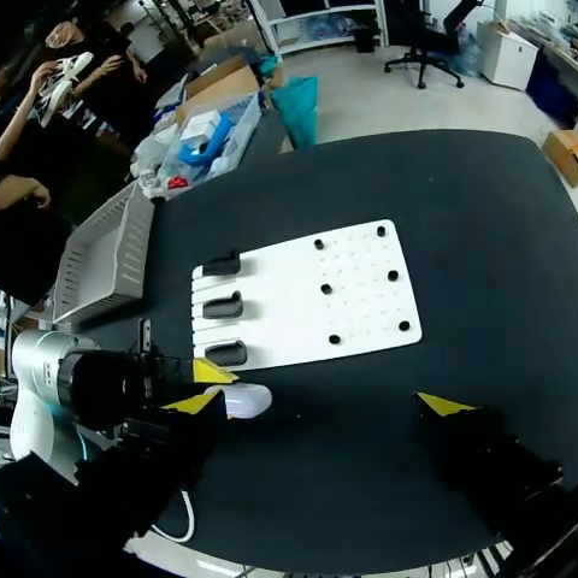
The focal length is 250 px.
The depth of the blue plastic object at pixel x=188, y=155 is 57.2 cm.
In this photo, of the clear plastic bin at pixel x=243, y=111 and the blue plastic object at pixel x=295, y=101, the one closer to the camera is the clear plastic bin.
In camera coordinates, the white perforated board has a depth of 30.0 cm.
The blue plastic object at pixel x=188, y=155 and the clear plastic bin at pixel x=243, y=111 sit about 21.0 cm from each other.
